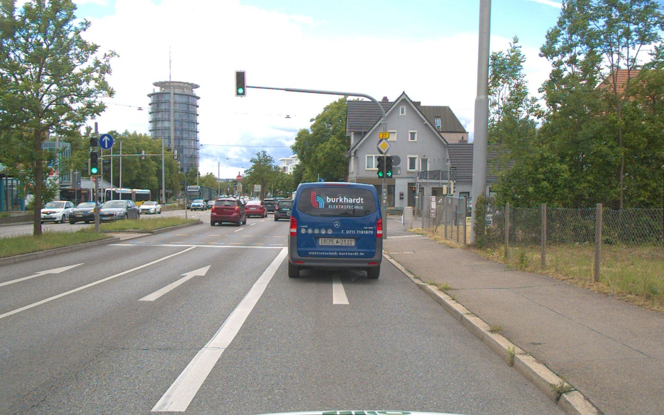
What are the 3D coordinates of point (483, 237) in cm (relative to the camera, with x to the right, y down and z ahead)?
(410, 88, 1564)

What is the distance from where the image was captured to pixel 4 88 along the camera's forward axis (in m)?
15.1

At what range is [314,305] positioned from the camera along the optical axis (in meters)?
8.24

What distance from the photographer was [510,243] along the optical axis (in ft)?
51.9

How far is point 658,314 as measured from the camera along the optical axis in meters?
6.94

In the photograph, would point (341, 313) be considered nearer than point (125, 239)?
Yes

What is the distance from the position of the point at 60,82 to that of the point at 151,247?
5.70m

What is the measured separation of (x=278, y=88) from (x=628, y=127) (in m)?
12.7

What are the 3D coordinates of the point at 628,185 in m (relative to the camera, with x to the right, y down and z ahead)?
(8.02, -0.50, 15.38)

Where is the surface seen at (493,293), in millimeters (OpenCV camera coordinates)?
(2413, 1322, 8645)

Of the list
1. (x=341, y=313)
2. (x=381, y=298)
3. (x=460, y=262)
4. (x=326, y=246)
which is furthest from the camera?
(x=460, y=262)

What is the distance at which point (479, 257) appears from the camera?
46.9ft

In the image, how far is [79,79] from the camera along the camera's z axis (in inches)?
625

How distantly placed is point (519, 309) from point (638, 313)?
56.5 inches

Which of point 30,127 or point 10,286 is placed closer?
point 10,286

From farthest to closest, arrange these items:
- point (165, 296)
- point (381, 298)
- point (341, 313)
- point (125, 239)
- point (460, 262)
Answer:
point (125, 239)
point (460, 262)
point (381, 298)
point (165, 296)
point (341, 313)

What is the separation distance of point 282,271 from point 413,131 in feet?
155

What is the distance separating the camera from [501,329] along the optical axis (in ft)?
20.7

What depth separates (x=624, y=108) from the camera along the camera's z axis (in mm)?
15205

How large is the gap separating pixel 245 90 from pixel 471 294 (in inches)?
619

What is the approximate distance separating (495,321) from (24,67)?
48.9 ft

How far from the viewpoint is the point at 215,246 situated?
18527mm
